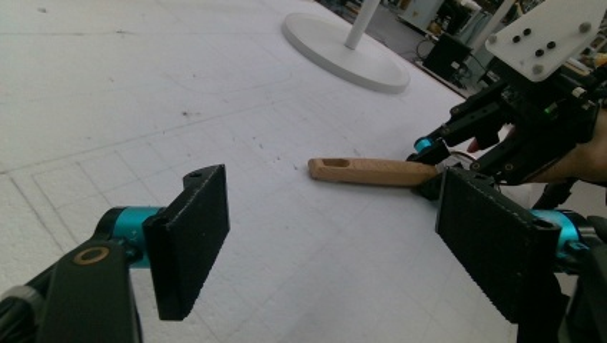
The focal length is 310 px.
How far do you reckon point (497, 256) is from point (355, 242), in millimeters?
Around 130 millimeters.
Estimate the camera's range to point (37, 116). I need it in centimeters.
It's roughly 17.5 centimeters from the lens.
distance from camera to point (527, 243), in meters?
Roughly 0.065 meters from the viewpoint.
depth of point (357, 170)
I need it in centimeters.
Around 23.9 centimeters.
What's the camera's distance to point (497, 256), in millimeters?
75 millimeters, roughly.
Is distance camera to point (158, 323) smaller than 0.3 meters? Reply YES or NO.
YES
